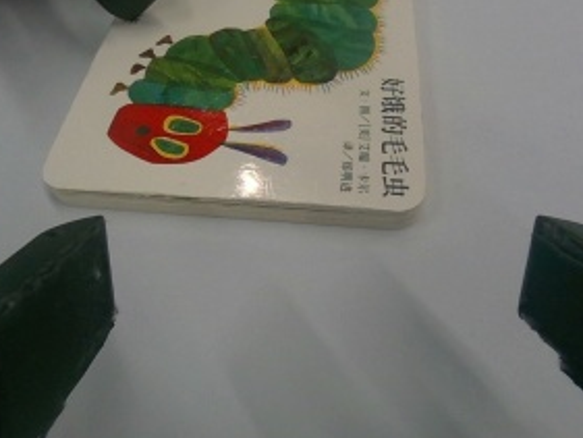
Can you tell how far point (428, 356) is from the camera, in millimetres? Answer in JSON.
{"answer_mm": 125}
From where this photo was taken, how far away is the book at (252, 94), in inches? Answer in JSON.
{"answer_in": 6.6}
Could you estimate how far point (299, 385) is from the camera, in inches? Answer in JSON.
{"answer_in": 4.8}
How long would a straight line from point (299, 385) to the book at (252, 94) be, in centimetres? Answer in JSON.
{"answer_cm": 10.3}
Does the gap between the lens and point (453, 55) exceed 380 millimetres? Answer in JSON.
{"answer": false}
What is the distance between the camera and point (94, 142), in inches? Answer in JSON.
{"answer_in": 6.2}
